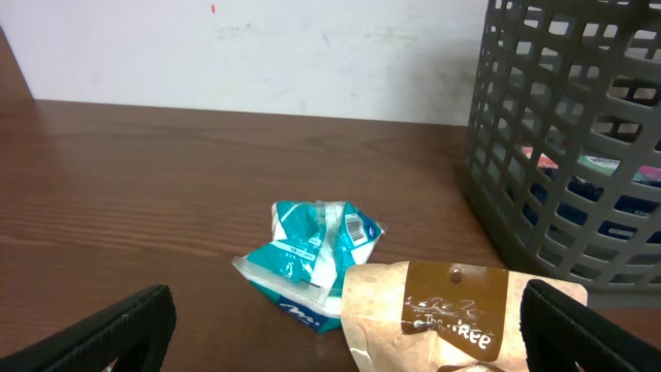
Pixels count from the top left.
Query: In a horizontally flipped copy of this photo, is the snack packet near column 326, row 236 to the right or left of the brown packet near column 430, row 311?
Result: right
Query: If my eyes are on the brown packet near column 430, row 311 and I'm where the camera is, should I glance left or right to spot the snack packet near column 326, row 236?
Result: left
